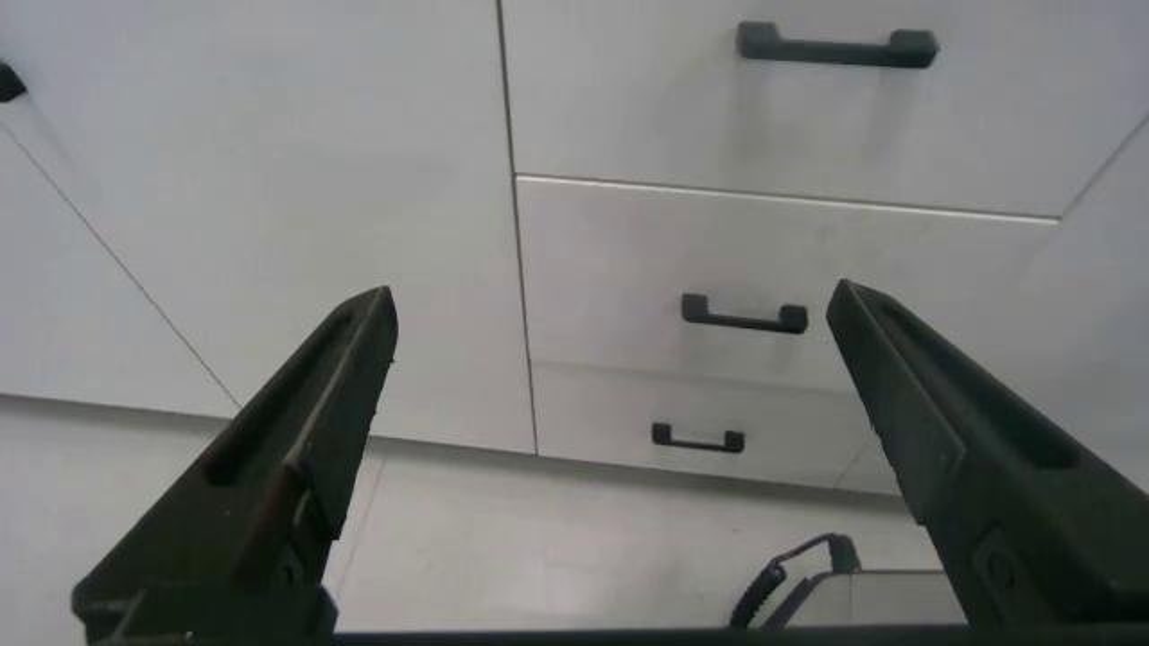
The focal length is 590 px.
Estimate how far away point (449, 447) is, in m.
0.89
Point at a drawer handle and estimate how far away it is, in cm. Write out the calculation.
Pixel: (907, 52)
Endpoints: (736, 40), (937, 50)
Span in the image = √((937 − 736)² + (50 − 40)²) = 201 px
True span ≈ 10.7 cm
Distance from the camera = focal length × true span ÷ span in the image = 590 × 10.7 ÷ 201 = 31.4 cm
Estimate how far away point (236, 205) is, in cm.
47.9
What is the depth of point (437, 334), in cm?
59.1
